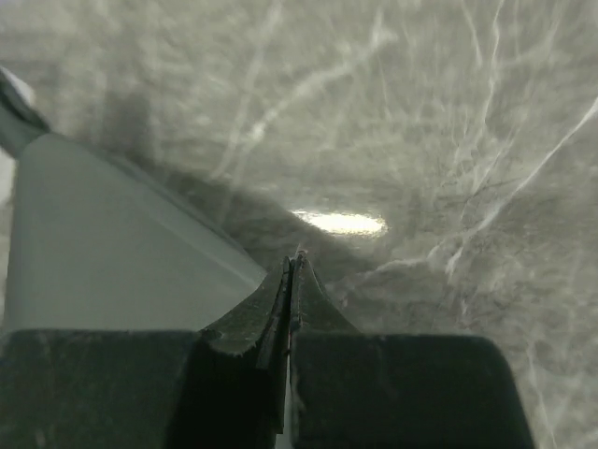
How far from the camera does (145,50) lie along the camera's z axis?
1.500 ft

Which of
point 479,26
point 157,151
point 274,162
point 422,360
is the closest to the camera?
point 422,360

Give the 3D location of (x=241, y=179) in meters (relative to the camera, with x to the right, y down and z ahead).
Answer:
(-0.064, -0.043, 0.366)

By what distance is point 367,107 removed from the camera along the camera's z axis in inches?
12.30

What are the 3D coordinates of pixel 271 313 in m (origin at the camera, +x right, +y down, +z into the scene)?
(-0.009, 0.022, 0.090)

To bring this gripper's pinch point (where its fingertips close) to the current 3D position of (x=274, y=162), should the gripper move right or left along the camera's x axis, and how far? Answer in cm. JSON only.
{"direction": "left", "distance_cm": 2.5}

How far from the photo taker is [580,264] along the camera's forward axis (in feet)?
0.77

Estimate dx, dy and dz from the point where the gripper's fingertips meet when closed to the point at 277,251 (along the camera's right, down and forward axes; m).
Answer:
(-0.021, 0.008, 0.189)

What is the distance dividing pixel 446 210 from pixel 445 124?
0.07 meters

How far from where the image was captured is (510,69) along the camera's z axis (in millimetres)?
264

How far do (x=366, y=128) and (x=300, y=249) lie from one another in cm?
11.8

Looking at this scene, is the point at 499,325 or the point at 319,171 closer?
the point at 499,325

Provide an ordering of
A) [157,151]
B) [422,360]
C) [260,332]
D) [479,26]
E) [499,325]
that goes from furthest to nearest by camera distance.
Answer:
[157,151] → [479,26] → [499,325] → [260,332] → [422,360]

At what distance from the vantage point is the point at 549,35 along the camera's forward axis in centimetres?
25.5

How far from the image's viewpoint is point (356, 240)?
0.998ft

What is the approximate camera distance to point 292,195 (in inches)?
13.26

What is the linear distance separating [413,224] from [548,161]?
10.0cm

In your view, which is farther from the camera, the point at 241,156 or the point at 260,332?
the point at 241,156

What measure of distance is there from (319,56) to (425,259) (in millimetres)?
208

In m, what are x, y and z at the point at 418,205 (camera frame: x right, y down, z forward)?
(0.087, -0.013, 0.284)

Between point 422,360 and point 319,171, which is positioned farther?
point 319,171

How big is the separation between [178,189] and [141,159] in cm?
7.6

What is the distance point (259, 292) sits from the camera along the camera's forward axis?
10.6 cm

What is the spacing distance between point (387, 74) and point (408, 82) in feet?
0.07

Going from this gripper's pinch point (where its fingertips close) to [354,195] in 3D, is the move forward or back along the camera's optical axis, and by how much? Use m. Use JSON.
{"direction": "forward", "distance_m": 0.160}

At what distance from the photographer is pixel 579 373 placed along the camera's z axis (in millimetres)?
228

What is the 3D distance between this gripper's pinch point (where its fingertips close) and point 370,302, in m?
0.16
